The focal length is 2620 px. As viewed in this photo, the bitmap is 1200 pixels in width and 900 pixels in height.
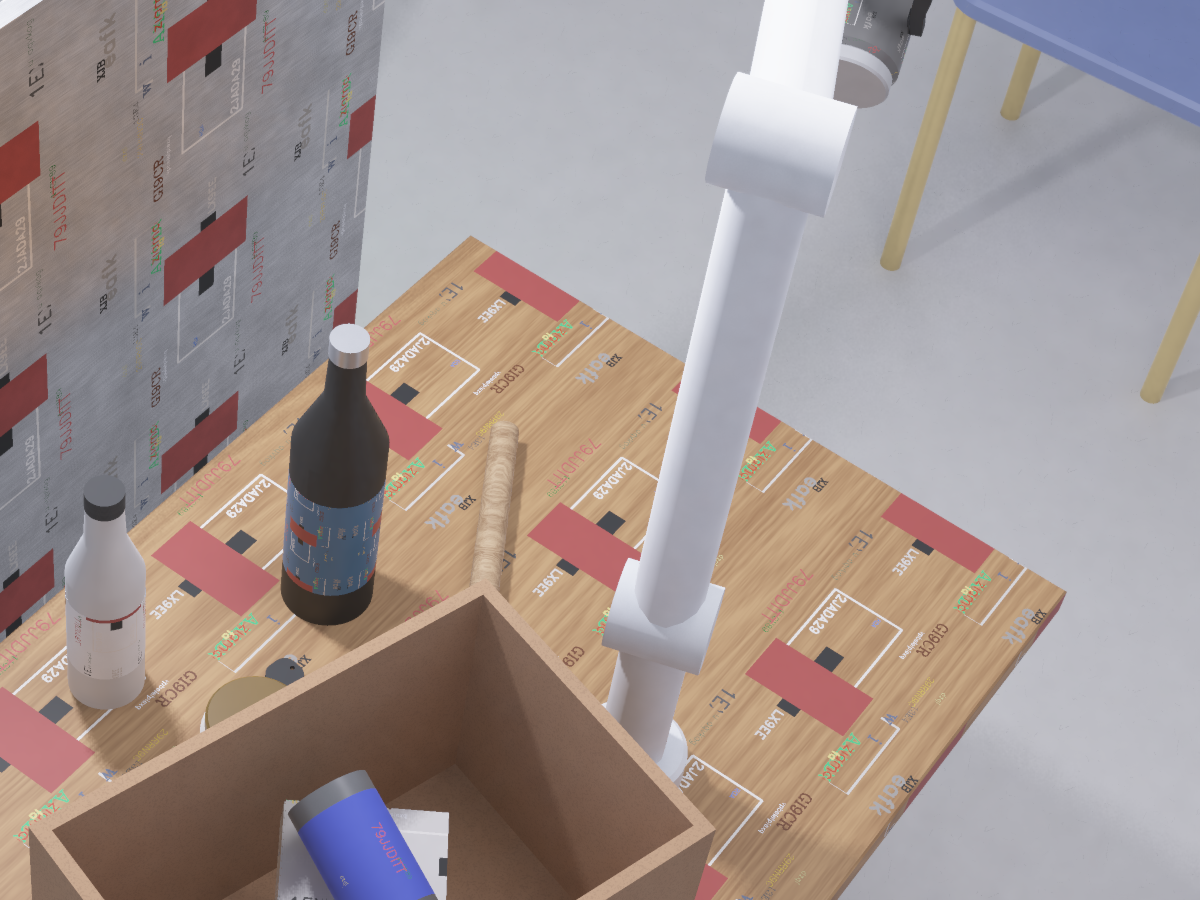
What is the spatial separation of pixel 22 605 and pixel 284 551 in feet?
1.251

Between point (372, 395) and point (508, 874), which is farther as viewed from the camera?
point (372, 395)

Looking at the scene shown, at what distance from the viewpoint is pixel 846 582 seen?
2.237 m

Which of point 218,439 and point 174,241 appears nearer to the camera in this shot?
point 174,241

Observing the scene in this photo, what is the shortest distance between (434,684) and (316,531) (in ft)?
0.593

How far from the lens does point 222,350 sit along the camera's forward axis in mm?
2440

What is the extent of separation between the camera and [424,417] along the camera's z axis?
2296 millimetres

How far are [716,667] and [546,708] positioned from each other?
0.981ft

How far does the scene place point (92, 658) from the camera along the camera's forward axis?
200.1 cm

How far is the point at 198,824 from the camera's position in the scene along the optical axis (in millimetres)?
1846

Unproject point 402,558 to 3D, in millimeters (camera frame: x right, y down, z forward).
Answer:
(-165, 91, 2189)

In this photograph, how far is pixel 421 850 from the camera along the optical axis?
1860 mm

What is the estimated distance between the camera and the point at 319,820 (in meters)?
1.785

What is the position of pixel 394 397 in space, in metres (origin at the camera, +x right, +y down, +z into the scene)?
(-0.181, -0.046, 2.306)

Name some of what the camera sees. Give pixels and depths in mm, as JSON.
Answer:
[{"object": "bottle", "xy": [105, 603], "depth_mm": 1949}]

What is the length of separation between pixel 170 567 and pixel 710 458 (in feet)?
1.935

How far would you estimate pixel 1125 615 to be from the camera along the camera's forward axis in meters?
3.102

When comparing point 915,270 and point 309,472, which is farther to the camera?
point 915,270
